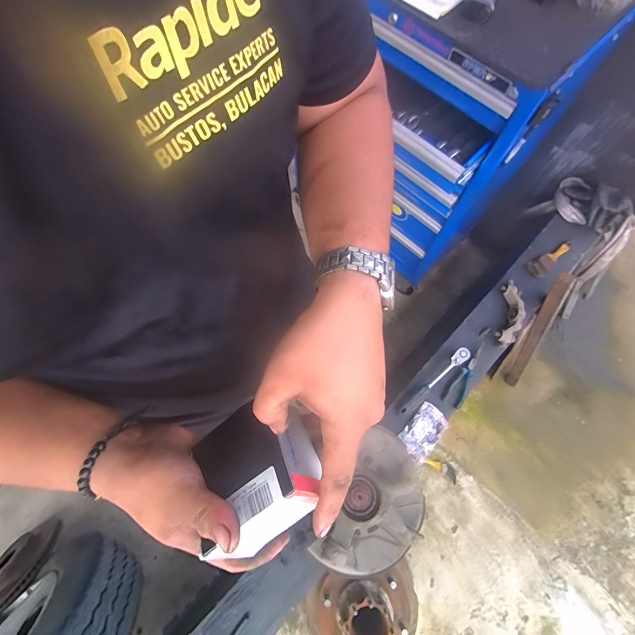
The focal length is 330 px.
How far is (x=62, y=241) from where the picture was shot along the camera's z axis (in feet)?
0.536

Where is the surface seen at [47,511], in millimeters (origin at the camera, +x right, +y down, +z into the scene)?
(-923, 665, 1134)

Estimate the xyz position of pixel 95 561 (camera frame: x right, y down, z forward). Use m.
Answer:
(-0.566, 0.621, 0.843)

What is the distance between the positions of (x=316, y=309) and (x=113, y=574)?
40.52 inches

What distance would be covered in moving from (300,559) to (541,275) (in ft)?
3.358

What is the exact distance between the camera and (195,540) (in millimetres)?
240

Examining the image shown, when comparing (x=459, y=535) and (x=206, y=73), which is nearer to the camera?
(x=206, y=73)

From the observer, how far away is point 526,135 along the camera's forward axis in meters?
0.664

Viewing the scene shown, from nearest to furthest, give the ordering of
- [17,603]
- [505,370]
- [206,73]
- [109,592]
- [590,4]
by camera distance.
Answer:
[206,73] < [590,4] < [109,592] < [17,603] < [505,370]

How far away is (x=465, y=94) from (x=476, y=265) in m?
0.913

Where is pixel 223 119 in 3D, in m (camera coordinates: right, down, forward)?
(-0.048, -0.102, 0.171)

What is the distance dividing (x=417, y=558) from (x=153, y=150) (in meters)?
1.461

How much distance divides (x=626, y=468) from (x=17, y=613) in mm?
2085

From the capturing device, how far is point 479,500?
1.256 m

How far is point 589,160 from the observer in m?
1.013

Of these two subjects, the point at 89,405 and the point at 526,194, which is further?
the point at 526,194

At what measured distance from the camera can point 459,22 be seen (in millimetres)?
616

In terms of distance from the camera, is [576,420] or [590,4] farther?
[576,420]

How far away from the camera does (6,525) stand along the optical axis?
1.175m

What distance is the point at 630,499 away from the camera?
130.3 centimetres

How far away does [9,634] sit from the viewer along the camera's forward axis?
2.656 feet

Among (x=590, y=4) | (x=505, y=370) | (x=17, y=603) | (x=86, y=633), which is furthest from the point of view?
(x=505, y=370)

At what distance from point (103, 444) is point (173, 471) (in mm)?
65
